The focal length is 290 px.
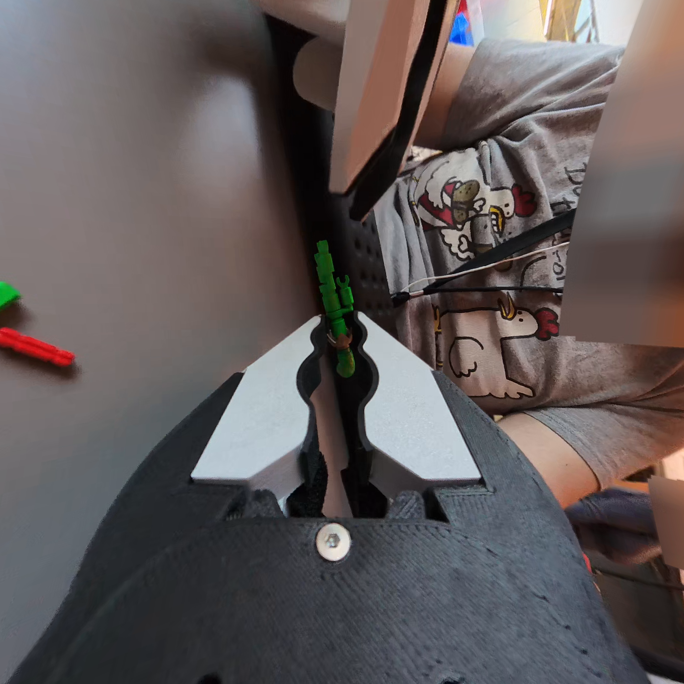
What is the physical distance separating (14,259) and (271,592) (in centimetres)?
10.2

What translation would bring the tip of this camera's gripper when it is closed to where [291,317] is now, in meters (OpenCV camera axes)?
(-0.029, 0.000, 0.016)

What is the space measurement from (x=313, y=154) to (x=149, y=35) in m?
0.09

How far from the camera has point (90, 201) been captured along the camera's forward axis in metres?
0.09

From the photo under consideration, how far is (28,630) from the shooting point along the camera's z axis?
69 millimetres

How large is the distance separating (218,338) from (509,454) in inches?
4.46

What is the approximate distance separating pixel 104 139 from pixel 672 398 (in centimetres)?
45.4

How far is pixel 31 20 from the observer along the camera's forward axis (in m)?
0.09

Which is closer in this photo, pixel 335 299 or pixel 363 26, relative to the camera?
pixel 363 26

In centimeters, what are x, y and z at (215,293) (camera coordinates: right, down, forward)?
(-5.6, -2.1, 12.7)

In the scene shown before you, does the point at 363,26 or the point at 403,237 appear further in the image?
the point at 403,237

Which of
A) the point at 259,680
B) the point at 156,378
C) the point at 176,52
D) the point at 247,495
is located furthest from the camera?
the point at 176,52

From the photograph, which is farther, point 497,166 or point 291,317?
point 497,166

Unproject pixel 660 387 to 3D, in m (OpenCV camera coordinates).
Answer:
(0.311, 0.044, 0.280)

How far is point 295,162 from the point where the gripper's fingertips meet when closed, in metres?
0.11

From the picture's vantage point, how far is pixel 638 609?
4.04 m

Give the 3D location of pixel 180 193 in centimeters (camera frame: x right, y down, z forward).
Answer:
(-6.8, -6.2, 12.0)

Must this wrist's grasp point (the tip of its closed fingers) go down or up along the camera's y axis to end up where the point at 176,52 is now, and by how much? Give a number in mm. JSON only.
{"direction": "up", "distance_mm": 114}

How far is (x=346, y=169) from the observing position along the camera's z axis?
0.289 ft

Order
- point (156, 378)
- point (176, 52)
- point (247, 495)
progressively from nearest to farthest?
point (247, 495)
point (156, 378)
point (176, 52)

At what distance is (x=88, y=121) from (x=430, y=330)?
307 millimetres

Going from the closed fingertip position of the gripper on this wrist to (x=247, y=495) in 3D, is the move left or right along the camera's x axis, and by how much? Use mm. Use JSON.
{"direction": "left", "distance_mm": 20}

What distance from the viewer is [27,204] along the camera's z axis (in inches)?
3.14

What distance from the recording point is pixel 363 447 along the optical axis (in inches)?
2.83

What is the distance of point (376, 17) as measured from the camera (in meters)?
0.07

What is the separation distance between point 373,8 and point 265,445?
11.2 cm

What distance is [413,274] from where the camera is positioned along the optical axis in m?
0.33
